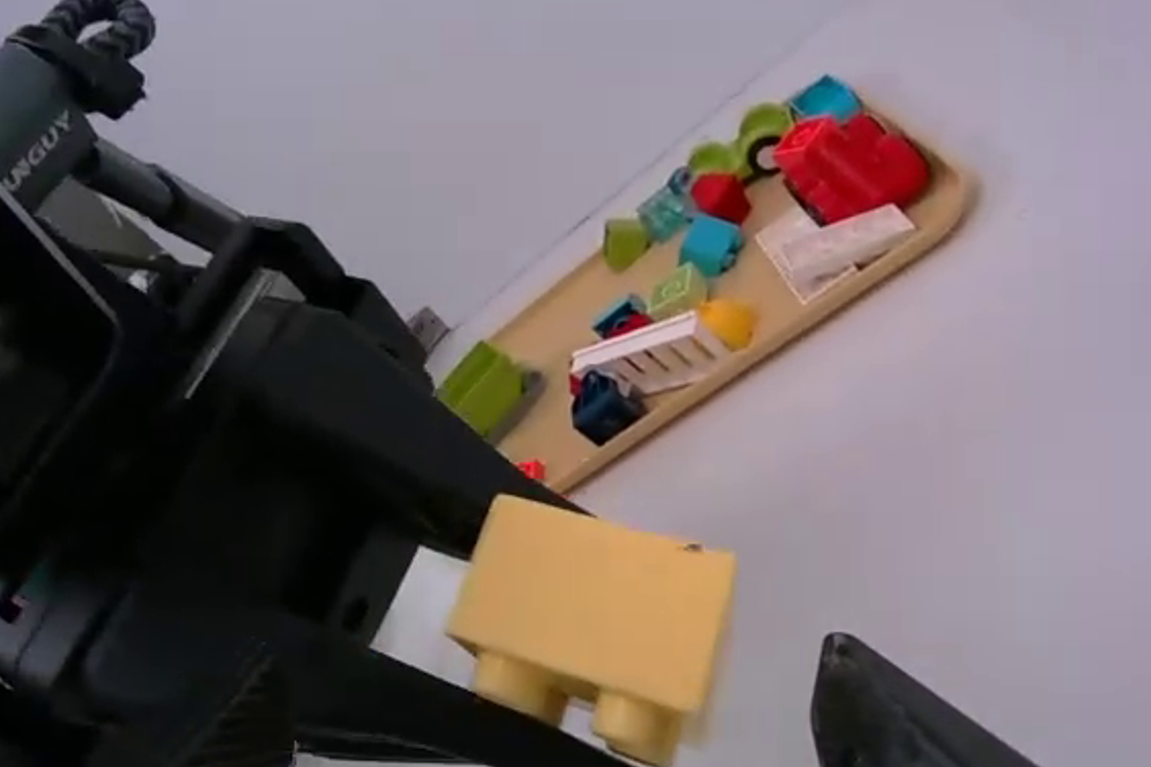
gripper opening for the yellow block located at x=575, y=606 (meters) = 0.031
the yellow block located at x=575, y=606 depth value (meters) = 0.096
